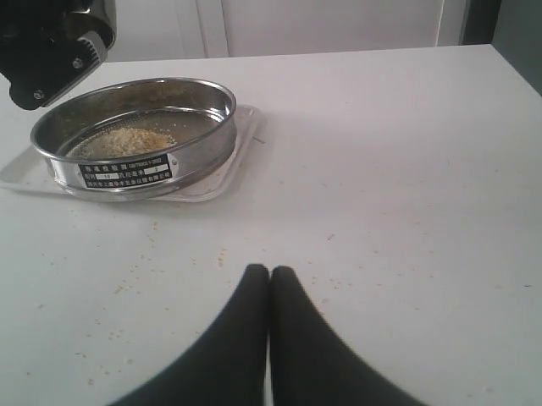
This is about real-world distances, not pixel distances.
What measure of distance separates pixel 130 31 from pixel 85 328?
70.0 cm

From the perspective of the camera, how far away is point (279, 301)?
9.5 centimetres

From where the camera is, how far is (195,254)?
348mm

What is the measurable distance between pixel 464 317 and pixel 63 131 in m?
0.43

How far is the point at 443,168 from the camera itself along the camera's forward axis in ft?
1.35

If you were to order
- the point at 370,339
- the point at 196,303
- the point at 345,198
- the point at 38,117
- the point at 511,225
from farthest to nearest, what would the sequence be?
the point at 38,117
the point at 345,198
the point at 511,225
the point at 196,303
the point at 370,339

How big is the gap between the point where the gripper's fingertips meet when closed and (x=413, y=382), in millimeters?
174

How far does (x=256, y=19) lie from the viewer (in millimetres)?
813

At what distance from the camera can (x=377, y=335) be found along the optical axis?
0.27 m

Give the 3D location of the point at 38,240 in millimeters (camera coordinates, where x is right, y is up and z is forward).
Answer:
(-208, -51, 379)

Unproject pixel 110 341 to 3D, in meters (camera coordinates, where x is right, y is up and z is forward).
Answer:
(-0.109, -0.107, 0.288)

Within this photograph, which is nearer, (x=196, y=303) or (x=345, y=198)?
(x=196, y=303)

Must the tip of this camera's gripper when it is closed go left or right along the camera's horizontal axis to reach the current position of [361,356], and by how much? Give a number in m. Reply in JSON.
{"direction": "right", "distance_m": 0.058}

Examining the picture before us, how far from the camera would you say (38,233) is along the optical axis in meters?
0.39

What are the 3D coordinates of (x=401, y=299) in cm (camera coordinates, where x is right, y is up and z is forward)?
(9.2, -8.0, 29.4)

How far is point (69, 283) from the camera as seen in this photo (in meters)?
0.33

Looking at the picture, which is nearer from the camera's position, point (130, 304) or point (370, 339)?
point (370, 339)

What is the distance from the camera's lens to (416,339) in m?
0.27

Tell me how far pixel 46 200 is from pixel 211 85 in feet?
0.72

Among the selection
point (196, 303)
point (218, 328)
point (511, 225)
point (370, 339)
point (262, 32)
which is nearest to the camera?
point (218, 328)

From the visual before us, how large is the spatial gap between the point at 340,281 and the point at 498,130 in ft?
0.90

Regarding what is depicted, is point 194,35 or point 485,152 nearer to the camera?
point 485,152

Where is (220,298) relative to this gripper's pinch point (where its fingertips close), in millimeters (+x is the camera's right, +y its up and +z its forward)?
(-36, -52, 189)

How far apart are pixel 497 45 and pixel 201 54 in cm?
53.8

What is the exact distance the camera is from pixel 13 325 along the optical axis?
12.06 inches

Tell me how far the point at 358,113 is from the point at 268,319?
0.45 m

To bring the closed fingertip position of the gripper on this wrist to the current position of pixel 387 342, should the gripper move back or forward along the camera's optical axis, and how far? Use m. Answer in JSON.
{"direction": "forward", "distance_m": 0.148}
